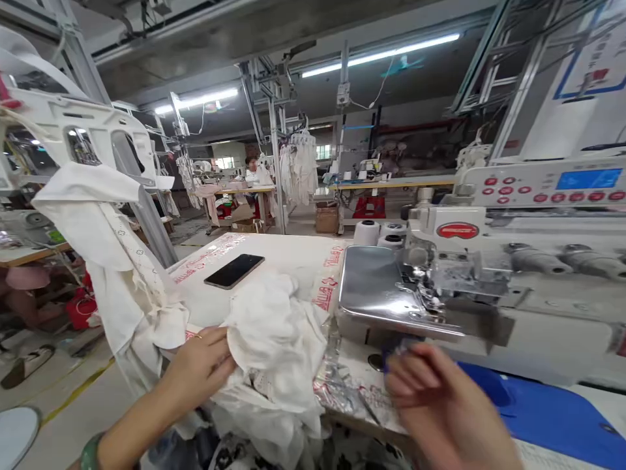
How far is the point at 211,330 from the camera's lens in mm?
276

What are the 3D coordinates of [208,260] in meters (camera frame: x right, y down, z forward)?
(-0.301, 0.099, 0.541)

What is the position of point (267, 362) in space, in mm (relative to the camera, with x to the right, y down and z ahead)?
(-51, 189, 225)

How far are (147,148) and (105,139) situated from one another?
0.161ft

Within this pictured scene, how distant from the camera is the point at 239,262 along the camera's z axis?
51.9 cm

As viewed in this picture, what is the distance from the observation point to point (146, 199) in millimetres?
537

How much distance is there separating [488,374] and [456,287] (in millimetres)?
179

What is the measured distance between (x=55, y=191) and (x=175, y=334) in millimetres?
326

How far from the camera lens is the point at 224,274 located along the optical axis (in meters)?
0.463

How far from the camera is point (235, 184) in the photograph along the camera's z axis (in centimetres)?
223.2

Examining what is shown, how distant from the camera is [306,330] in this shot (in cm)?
31.0

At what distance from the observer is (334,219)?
2.590 meters

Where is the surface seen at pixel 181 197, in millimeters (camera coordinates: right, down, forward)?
(-3377, -1313, 4587)

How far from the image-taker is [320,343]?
11.30 inches

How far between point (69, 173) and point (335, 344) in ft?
1.538

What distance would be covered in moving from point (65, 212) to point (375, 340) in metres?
0.468

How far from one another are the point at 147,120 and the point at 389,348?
382.3 centimetres

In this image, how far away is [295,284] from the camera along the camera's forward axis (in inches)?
16.06
